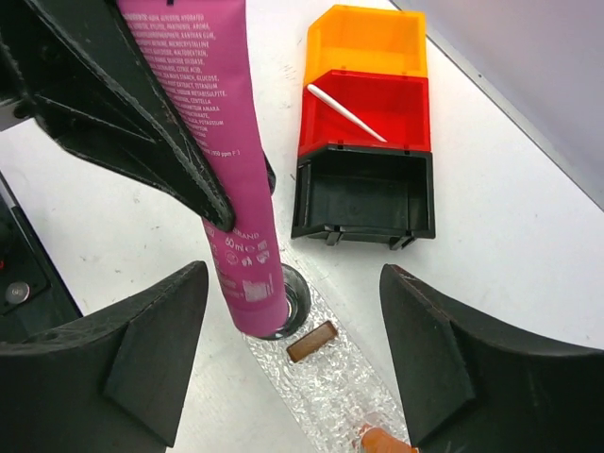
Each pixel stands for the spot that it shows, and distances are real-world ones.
The segment joining the point at 466,105 and the point at 406,262 has a length of 29.3 centimetres.
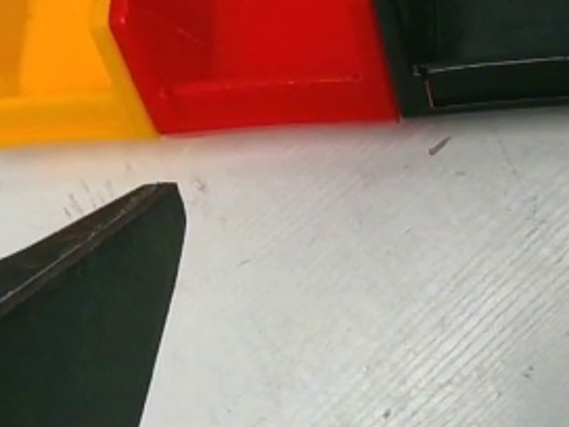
The segment joining the point at 118,394 and the point at 521,356 has a length of 26.4 centimetres.
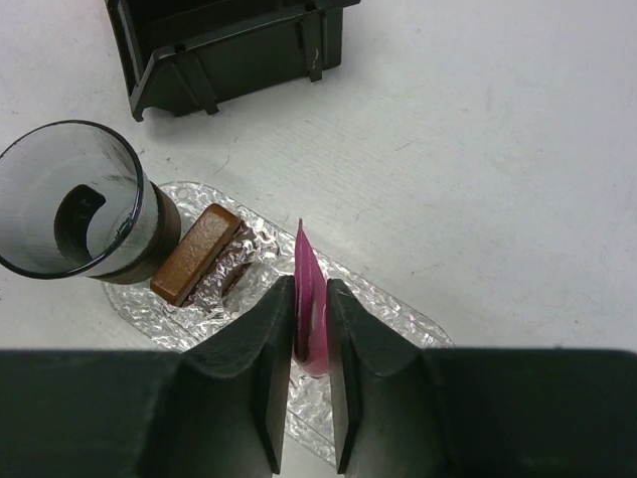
The segment joining the point at 300,319 and the point at 209,127 has a length of 24.0 centimetres.
